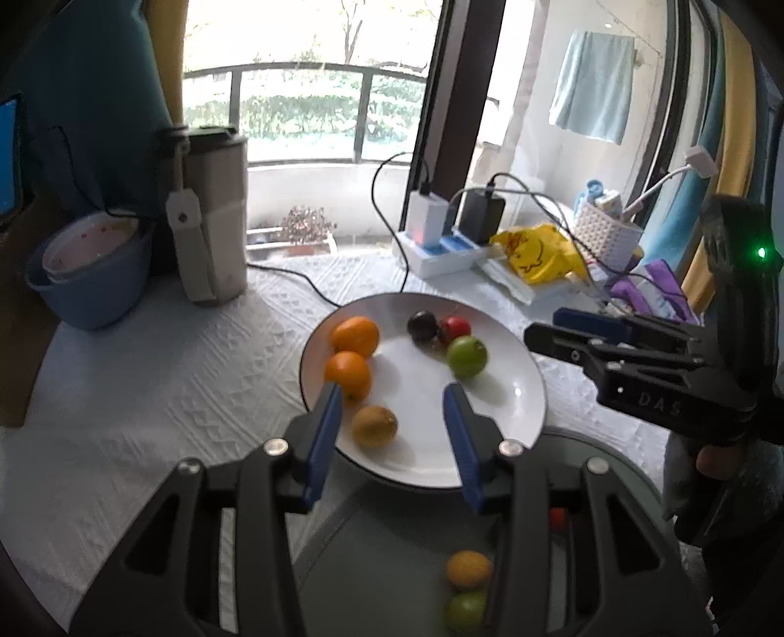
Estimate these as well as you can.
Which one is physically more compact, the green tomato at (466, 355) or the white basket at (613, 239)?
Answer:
the green tomato
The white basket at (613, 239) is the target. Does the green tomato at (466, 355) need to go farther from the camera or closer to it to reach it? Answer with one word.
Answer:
farther
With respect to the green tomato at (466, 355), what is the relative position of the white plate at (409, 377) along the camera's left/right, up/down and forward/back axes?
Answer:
4.2 cm to the left, then 1.8 cm down, then 0.9 cm forward
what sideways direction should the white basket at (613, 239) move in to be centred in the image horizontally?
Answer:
left
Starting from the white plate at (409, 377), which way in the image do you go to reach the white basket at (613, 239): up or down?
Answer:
up
